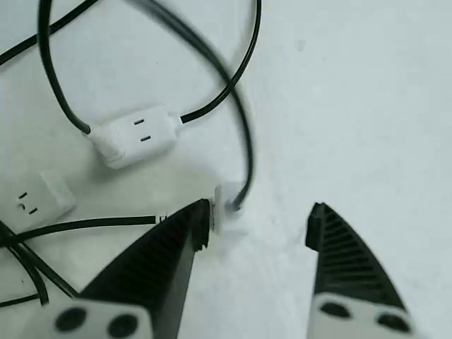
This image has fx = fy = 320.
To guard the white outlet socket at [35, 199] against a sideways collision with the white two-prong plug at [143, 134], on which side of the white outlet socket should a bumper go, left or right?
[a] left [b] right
[b]
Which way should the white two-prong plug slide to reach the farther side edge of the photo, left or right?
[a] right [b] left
[a]
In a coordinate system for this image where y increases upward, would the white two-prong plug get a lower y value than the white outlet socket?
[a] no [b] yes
[a]
